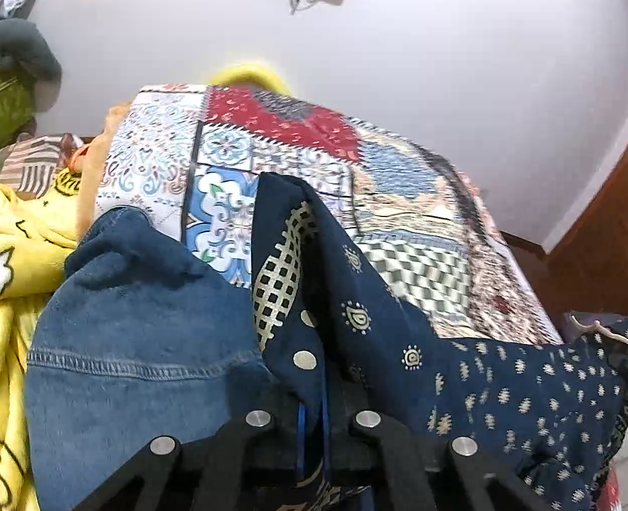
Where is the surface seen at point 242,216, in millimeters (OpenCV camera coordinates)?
(-81, -45, 341)

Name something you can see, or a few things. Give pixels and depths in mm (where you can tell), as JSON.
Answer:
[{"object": "patchwork bed", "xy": [293, 142], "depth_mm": 407}, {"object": "navy patterned garment", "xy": [480, 379]}]

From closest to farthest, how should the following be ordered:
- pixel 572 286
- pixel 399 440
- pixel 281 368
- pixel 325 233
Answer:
pixel 399 440 < pixel 281 368 < pixel 325 233 < pixel 572 286

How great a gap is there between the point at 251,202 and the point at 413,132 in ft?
3.732

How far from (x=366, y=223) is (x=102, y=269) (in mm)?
298

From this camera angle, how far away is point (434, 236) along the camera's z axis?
1.235 ft

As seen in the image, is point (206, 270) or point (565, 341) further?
point (565, 341)

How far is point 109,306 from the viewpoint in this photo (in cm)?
20.6

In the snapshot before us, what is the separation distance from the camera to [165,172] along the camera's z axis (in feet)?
0.955

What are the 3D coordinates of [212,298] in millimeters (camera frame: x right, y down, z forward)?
(-97, 40, 283)

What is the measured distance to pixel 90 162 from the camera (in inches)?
10.22

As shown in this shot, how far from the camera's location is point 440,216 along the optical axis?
40.4cm

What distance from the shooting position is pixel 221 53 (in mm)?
923

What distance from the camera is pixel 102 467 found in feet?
0.431

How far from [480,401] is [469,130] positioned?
1419 mm

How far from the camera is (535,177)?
1.432 meters

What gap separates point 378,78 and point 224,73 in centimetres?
58.6

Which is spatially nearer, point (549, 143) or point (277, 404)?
point (277, 404)
